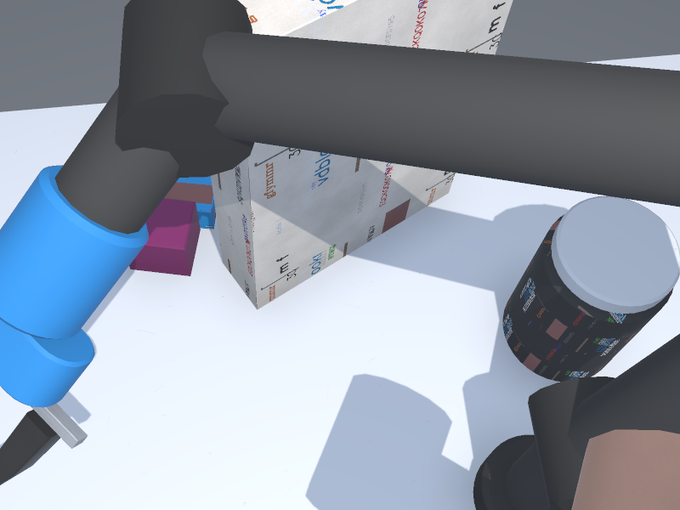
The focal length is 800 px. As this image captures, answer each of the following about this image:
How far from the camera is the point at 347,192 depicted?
57.0 centimetres

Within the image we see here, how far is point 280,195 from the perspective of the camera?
1.681 feet

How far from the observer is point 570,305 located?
52.2 centimetres

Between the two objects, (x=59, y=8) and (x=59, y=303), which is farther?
(x=59, y=8)

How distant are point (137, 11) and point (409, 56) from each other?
0.405ft

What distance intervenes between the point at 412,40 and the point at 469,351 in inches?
10.43

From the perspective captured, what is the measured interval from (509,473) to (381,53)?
34.6cm

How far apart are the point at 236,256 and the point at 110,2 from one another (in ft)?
5.11

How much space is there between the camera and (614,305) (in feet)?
1.66

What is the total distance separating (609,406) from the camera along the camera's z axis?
1.301ft

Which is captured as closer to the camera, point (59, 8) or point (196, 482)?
point (196, 482)

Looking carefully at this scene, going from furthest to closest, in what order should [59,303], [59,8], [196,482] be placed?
1. [59,8]
2. [196,482]
3. [59,303]

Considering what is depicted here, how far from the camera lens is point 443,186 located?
67.8 cm

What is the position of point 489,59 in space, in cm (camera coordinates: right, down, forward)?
(5.2, -6.9, 28.1)

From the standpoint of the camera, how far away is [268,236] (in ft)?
1.79

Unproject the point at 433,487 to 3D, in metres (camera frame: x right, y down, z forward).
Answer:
(0.067, 0.167, 0.575)

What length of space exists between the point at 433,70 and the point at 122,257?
0.544ft

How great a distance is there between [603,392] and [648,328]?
266mm

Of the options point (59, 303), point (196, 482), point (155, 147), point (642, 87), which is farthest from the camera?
point (196, 482)

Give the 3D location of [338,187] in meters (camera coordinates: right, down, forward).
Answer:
(-0.001, -0.047, 0.555)

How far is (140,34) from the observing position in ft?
1.07

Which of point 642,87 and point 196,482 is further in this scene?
point 196,482

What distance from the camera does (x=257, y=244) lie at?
1.785 ft
